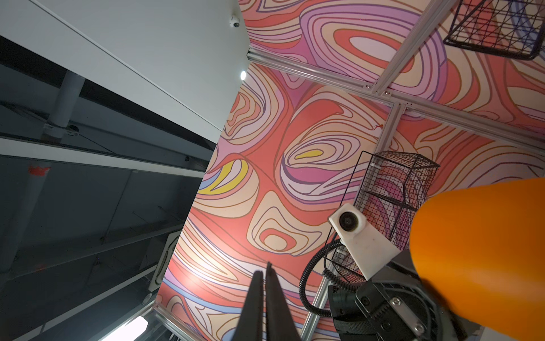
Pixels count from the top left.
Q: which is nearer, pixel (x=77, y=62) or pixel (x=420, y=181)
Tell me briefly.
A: Pixel (x=420, y=181).
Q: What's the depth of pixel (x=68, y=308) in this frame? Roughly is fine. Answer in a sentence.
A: I'd say 179 centimetres.
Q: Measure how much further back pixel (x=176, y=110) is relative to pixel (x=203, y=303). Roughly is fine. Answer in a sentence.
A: Depth difference is 127 centimetres.
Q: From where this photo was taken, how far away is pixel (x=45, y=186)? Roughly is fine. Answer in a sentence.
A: That's 186 centimetres.
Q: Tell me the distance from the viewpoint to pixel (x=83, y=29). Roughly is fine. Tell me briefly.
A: Roughly 112 centimetres.
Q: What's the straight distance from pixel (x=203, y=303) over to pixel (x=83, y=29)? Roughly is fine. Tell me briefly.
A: 155 centimetres or so.
